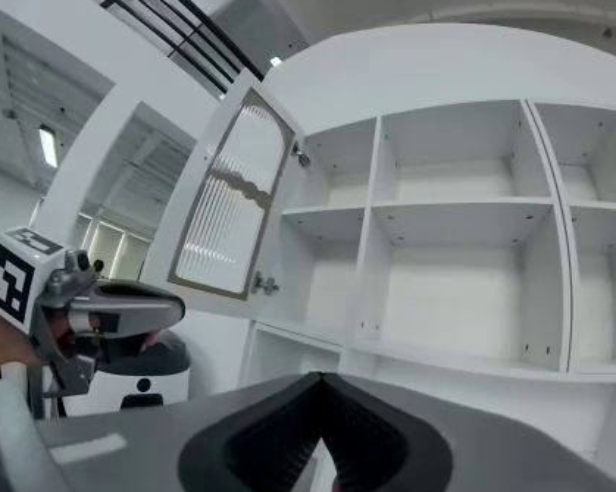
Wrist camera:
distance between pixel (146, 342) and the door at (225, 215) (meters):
0.35
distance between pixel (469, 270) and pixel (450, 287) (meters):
0.07
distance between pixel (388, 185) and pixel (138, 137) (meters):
2.25
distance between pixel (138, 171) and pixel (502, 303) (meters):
3.28
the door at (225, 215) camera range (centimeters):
51
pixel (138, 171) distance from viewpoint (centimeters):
228
